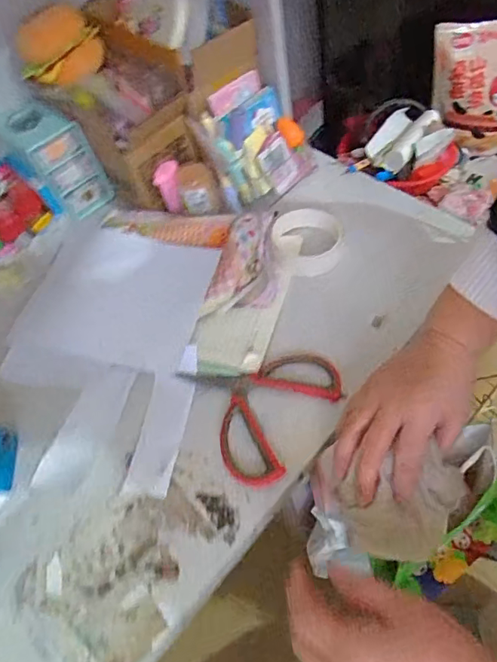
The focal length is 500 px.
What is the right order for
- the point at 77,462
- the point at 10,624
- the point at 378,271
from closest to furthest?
the point at 10,624, the point at 77,462, the point at 378,271

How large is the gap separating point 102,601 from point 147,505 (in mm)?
72

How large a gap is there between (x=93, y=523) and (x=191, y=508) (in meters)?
0.083

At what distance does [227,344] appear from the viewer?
51.2 cm

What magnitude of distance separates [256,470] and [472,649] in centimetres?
21.5

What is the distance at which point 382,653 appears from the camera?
286mm

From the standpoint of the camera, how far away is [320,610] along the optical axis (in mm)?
317

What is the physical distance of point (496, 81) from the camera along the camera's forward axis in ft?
2.499

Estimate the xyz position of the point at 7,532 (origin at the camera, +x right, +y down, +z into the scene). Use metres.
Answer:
(-0.199, 0.167, 0.472)

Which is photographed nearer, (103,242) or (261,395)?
(261,395)

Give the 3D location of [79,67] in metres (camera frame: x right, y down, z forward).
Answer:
(-0.190, -0.304, 0.570)

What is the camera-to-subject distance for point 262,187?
1.994 feet

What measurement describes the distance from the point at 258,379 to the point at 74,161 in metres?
0.355

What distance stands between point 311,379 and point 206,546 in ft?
0.551

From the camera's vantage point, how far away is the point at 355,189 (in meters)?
0.617

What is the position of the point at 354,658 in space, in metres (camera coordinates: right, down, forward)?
(0.061, 0.180, 0.290)

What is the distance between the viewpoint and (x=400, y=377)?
0.391 m

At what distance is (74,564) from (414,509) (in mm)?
279

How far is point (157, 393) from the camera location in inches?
19.94

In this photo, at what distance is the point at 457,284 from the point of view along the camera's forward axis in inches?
15.20

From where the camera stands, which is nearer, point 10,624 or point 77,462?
point 10,624

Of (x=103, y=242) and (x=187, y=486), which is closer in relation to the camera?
(x=187, y=486)

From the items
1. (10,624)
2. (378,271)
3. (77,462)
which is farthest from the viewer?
(378,271)
